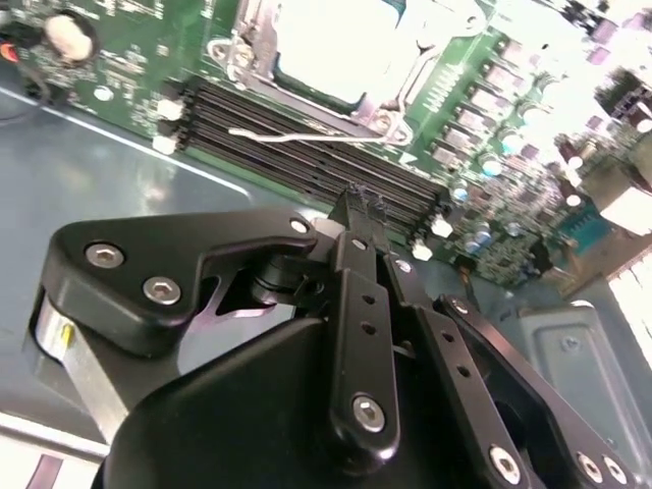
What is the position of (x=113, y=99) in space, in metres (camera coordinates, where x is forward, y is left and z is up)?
(0.207, 0.109, 0.074)

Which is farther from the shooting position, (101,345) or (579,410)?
(579,410)

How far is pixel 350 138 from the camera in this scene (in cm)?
20.0

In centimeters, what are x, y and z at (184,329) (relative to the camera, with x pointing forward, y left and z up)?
(7.1, 2.5, -1.5)

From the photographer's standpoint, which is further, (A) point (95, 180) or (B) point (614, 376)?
(A) point (95, 180)

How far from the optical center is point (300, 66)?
17.5cm

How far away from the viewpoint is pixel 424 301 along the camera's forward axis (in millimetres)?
113

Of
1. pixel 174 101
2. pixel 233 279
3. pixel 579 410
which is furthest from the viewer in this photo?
pixel 174 101

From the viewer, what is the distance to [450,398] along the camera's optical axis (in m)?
0.074

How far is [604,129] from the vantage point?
0.180 meters

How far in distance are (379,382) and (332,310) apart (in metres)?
0.022

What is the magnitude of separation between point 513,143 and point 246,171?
0.136m

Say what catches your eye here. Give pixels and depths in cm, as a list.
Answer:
- cpu cover (408, 63): 17.0 cm

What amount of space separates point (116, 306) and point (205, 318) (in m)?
0.031

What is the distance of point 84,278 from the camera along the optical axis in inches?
2.59

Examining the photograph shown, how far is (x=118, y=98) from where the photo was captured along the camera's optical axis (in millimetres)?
207

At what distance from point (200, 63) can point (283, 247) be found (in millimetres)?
129

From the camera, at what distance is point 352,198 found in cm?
15.3
